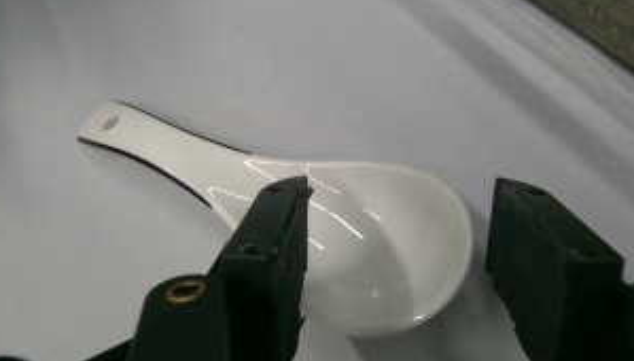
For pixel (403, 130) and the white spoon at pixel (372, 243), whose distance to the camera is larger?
Pixel (403, 130)

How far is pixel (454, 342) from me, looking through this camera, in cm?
10.5 cm

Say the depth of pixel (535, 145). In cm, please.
12.3 cm

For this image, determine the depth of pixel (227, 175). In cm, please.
14.0 cm

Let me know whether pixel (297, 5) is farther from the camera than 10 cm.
Yep

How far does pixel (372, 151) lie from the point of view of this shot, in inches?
5.3 in

